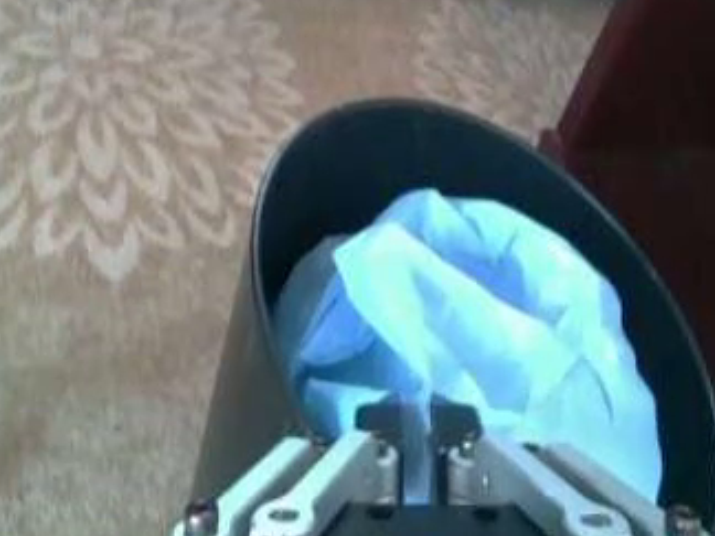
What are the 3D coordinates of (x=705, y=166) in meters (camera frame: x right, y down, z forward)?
(0.426, -0.094, 0.860)

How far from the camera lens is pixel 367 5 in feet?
3.091

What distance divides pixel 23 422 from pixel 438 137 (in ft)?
1.062

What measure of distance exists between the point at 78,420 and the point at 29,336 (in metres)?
0.064

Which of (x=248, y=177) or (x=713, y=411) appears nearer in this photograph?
(x=713, y=411)

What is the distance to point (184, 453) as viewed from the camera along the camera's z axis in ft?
1.746

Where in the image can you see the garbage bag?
[464, 323]

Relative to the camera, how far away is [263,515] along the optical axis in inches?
5.56

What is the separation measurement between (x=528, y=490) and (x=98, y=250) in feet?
1.687

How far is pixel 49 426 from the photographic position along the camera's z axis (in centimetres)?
51.1

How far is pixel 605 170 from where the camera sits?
77.4 centimetres

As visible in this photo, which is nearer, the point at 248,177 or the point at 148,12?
the point at 248,177

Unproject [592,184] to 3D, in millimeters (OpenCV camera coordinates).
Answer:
(250, -67, 750)

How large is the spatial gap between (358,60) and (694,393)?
60.0 centimetres

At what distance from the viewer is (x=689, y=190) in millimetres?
817

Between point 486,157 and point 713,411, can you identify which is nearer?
point 713,411

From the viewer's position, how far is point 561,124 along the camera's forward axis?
0.777 m

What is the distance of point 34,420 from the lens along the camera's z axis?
1.674 feet
